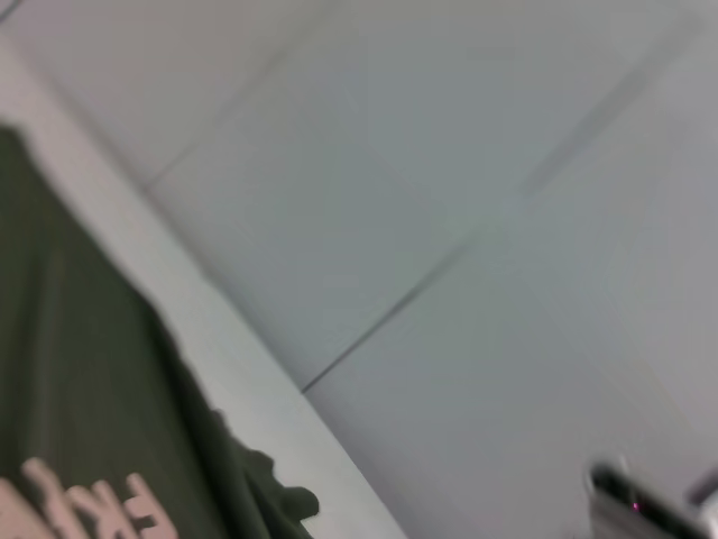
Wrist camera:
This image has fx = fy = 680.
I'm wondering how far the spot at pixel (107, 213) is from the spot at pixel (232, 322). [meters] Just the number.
0.194

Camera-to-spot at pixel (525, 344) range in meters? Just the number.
0.841

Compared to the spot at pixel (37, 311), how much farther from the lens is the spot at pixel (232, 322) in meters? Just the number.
0.387

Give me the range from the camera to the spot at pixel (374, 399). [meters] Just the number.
0.870

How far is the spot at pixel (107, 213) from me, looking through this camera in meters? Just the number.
0.740

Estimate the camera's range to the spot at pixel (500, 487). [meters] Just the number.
0.821

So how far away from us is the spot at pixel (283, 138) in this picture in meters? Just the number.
0.952

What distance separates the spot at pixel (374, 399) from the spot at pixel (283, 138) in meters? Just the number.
0.378

